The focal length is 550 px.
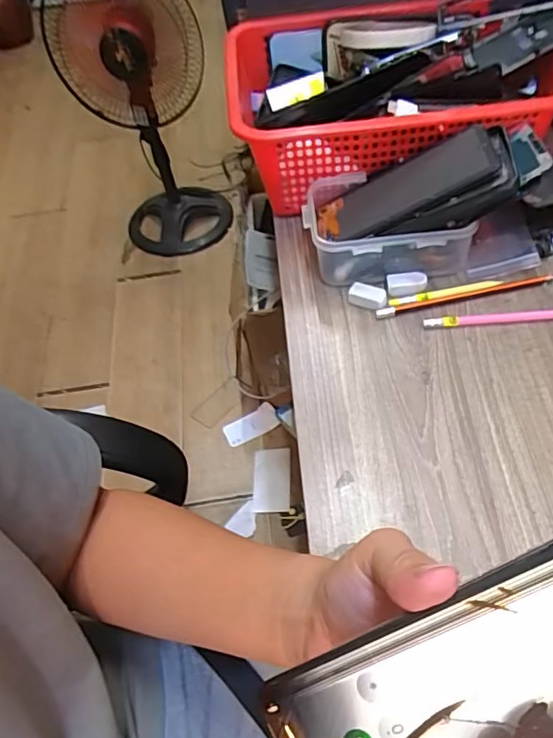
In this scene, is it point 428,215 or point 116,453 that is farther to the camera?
point 116,453

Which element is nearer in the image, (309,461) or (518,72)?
(309,461)

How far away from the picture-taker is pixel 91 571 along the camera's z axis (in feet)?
1.223

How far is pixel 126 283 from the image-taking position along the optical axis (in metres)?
1.726

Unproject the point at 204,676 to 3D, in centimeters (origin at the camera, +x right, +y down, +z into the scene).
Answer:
(-6.2, 25.9, 43.3)

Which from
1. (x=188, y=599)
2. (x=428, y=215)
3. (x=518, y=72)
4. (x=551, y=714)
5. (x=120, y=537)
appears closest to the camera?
(x=551, y=714)

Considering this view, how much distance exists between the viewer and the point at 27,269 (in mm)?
1840

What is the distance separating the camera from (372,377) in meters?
0.437

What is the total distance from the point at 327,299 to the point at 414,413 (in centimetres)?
14.6

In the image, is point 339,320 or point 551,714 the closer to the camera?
point 551,714

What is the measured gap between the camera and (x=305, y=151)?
1.691ft

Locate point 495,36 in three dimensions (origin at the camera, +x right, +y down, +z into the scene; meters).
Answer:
(0.200, -0.292, 0.535)

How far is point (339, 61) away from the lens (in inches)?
24.46

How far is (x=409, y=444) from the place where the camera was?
1.285 feet

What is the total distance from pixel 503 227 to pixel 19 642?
19.90 inches

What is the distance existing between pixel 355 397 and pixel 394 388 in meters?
0.031

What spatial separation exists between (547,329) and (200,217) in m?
1.496

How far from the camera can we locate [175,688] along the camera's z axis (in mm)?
430

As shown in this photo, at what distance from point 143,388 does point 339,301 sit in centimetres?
106.1

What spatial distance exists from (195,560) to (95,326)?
1385mm

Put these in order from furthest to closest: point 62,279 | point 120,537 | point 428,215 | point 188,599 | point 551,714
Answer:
point 62,279 > point 428,215 > point 120,537 > point 188,599 > point 551,714

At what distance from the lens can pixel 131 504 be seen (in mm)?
415

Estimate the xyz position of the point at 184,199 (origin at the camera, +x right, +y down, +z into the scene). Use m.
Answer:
(-0.269, -0.500, 1.839)
